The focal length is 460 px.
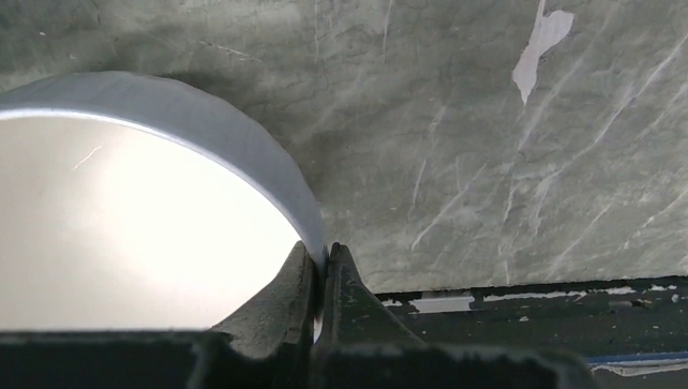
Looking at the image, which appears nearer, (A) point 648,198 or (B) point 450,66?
(B) point 450,66

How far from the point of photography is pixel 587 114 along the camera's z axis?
17.5cm

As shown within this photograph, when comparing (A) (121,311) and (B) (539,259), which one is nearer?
(A) (121,311)

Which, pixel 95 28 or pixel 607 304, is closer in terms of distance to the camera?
pixel 95 28

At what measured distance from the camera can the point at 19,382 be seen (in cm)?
3.2

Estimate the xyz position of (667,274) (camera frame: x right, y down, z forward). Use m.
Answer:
(0.164, 0.041, 0.231)

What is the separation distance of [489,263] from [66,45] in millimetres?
196

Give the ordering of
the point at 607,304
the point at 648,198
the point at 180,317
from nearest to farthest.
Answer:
the point at 180,317 < the point at 648,198 < the point at 607,304

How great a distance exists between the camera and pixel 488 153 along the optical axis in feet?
0.61

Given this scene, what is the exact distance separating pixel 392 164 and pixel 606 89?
0.08m

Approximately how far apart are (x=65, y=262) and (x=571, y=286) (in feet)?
0.75

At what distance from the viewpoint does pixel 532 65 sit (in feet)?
0.54

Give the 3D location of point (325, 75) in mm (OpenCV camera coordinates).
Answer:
(-7, -42, 164)

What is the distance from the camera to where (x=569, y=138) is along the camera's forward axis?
182 millimetres

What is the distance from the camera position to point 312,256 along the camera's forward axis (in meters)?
0.12

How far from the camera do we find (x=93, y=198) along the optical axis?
15.6cm

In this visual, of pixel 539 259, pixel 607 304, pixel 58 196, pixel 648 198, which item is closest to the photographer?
pixel 58 196

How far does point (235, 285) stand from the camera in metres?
0.17

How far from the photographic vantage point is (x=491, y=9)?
15.1cm

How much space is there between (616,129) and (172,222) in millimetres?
173

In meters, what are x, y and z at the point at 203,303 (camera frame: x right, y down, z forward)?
(-0.053, 0.041, 0.173)

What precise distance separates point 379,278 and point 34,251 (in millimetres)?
144

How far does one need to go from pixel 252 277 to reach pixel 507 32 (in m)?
0.12
